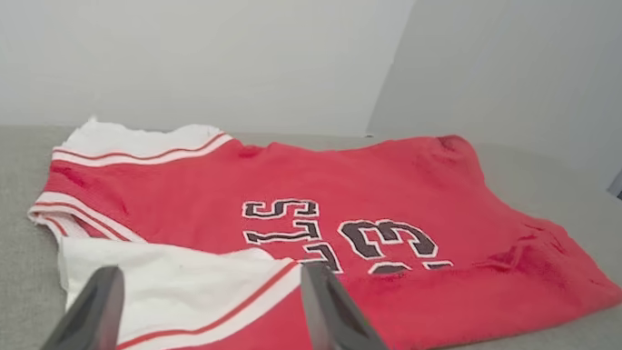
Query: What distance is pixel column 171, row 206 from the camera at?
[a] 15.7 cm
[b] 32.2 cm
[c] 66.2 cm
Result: [b] 32.2 cm
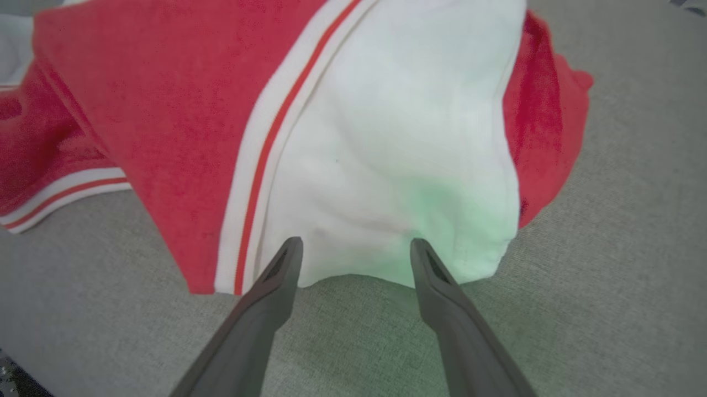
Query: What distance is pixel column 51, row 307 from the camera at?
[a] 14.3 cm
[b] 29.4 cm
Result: [a] 14.3 cm
